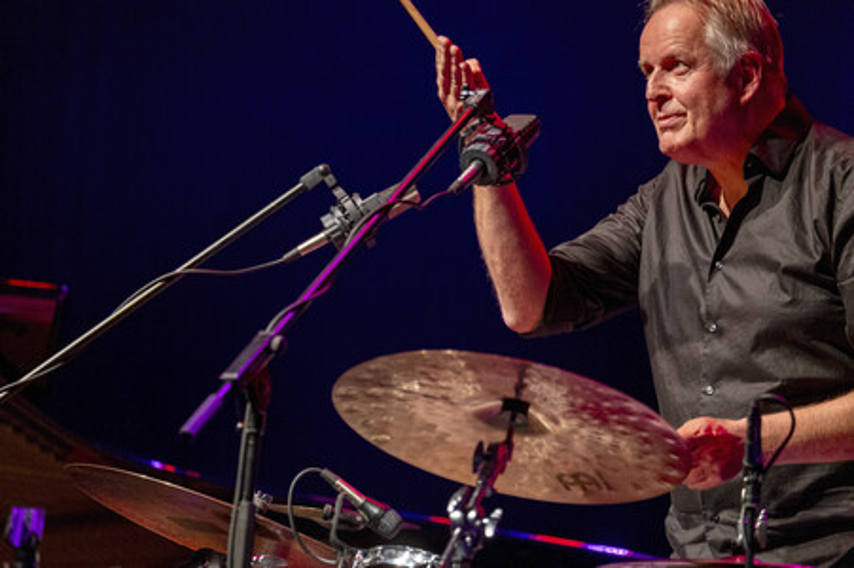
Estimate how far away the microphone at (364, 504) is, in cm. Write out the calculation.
Edge pixels: (320, 475), (400, 529)
Real span across the line of sight: about 13.0 cm
Span in pixels = sqrt((400 - 320)^2 + (529 - 475)^2) = 97 px
Focal length: about 4760 px
Distance from the camera = focal length * real span / span in pixels = 4760 * 13.0 / 97 = 637.9 cm
